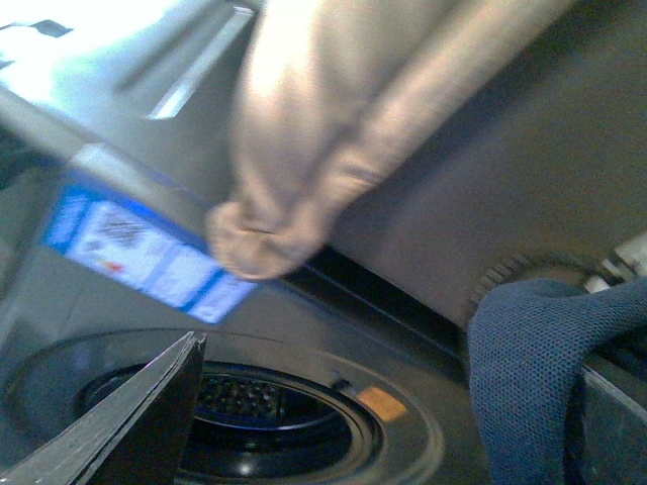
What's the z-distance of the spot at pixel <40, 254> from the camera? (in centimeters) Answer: 26.7
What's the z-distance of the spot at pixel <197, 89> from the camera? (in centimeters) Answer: 34.2
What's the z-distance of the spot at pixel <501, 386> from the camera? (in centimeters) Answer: 8.3
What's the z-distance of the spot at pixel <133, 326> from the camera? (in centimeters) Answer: 32.2
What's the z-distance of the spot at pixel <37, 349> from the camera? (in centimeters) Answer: 35.7
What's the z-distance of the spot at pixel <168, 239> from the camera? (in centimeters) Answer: 25.4
